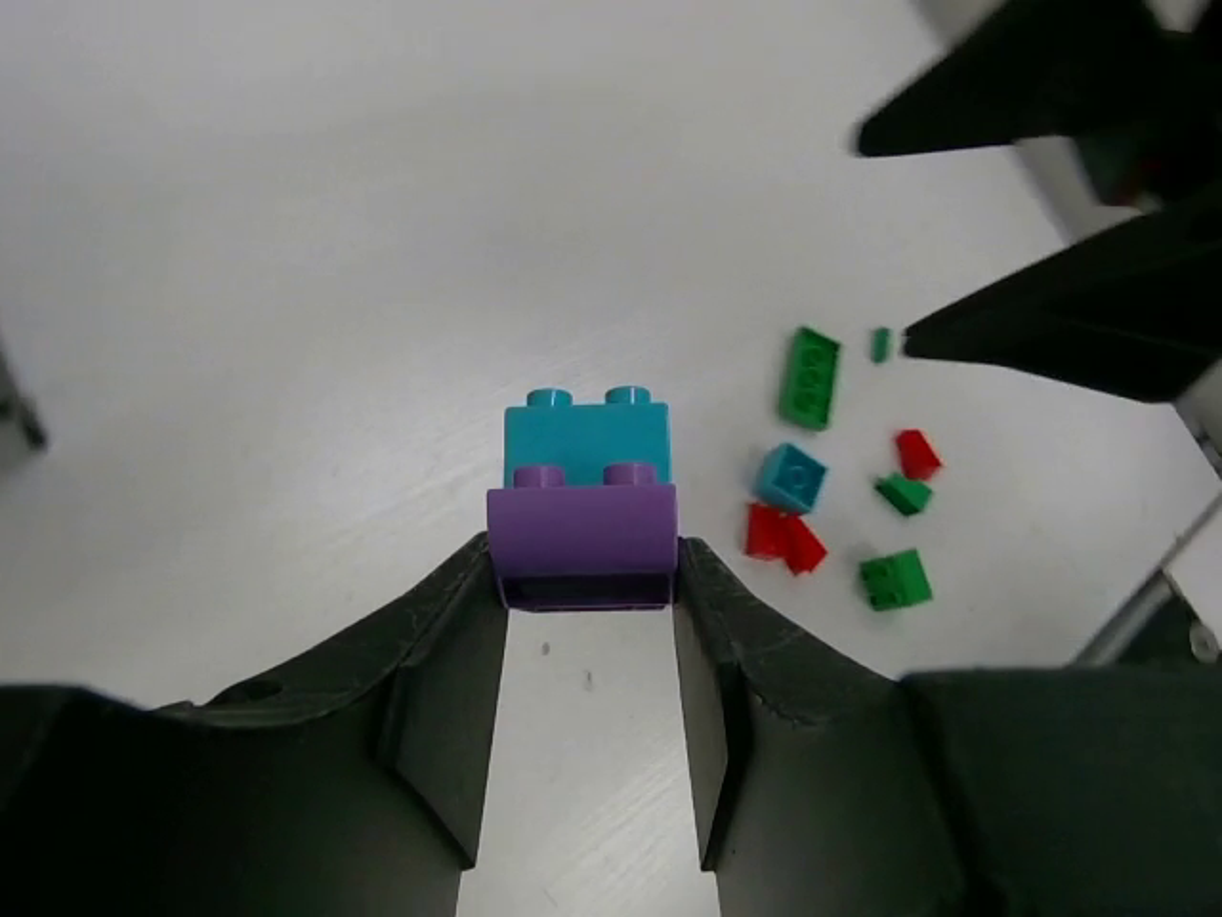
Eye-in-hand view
1. If the two objects were actually the same size, which would look smaller in the image, the green brick at x=808, y=386 or the purple brick at x=569, y=545?
the green brick
2. Would the lens need a longer focus distance for the purple brick at x=569, y=545 than for the green brick at x=808, y=386?
no
3. If something struck the green brick at x=808, y=386 on its left as seen in the photo, would the green brick at x=808, y=386 move toward the middle or the edge of the frame?
the edge
4. Answer false or true: the green brick at x=808, y=386 is to the right of the purple brick at x=569, y=545.
true
